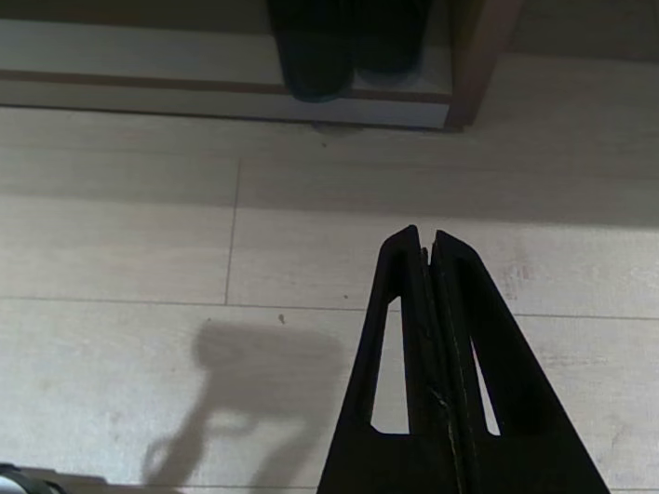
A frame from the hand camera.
i need the depth for the slippers at (345, 12)
Use centimeters. Roughly is fine. Return JSON.
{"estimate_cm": 75}

Where along the depth axis is the surface at (210, 112), counting from the camera in centimeters? Roughly is fine. Return JSON.
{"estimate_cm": 78}

How far do you reckon the surface at (55, 107) is from the slippers at (345, 12) in centimeters? Roughly is fine. Return JSON.
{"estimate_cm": 39}

Give the 3D distance separating the surface at (36, 277) and the surface at (637, 28). Use centimeters. Roughly is fine. Return JSON.
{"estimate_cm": 88}

What's the range from the camera to the surface at (141, 394) in centimeters? Roughly is fine. Return JSON.
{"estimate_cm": 66}

